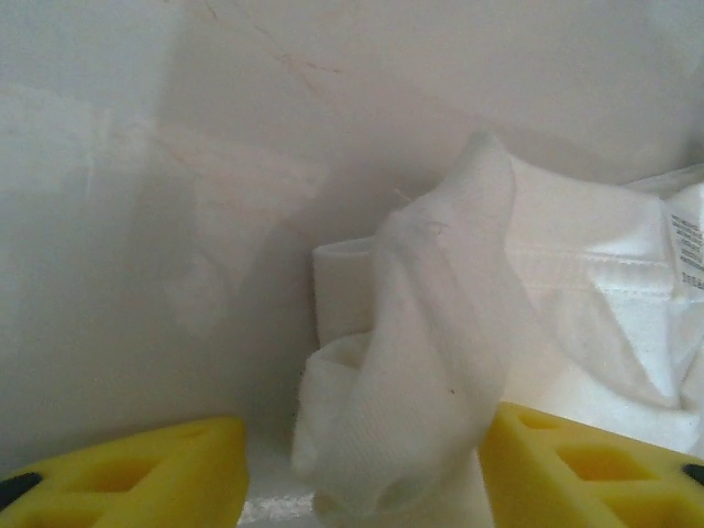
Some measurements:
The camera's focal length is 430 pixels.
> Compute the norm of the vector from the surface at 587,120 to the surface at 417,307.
0.096 meters.
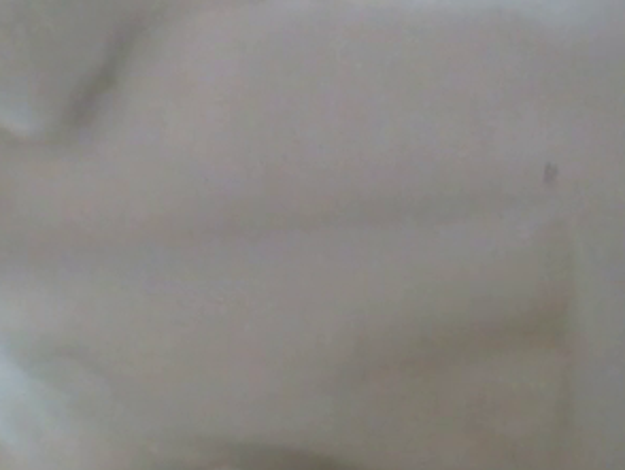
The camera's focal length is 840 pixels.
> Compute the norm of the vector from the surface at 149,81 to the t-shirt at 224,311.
0.041 meters.
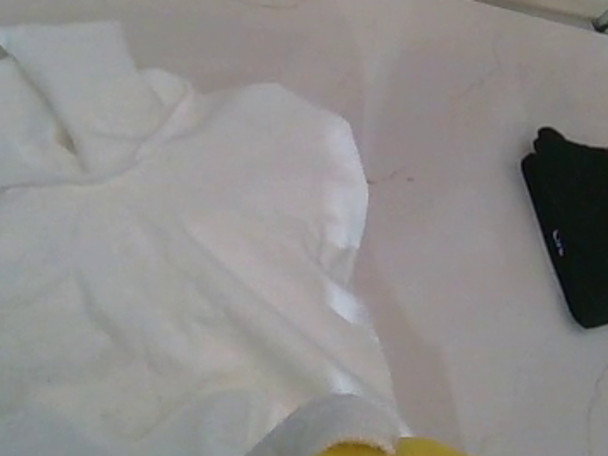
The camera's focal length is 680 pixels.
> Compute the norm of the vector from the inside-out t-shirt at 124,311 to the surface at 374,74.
0.311 meters.
